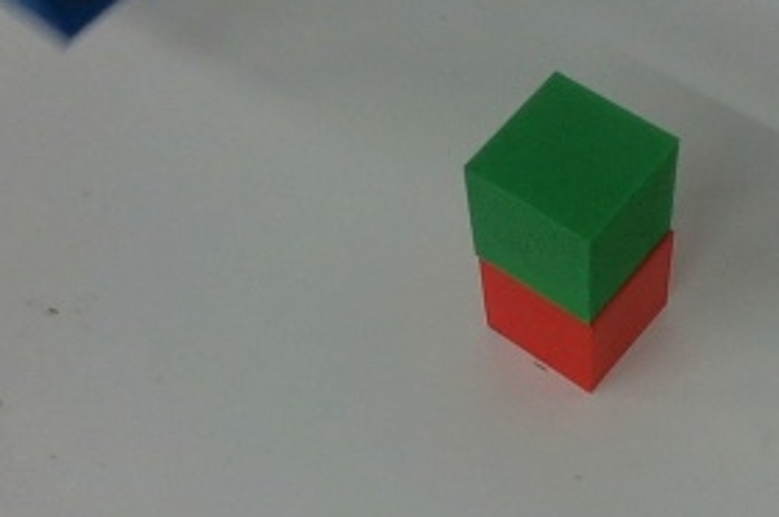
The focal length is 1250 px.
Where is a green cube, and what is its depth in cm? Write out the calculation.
Location: (571, 173)
Opposite edges: (517, 276), (623, 109)
Size in the image = sqrt((623 - 517)**2 + (276 - 109)**2) = 198 px
True size ~ 6.6 cm
Distance from the camera = focal length * true size / size in the image = 1250 * 6.6 / 198 = 41.7 cm
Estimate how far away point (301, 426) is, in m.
0.46
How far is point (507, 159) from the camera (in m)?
0.40
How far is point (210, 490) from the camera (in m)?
0.45
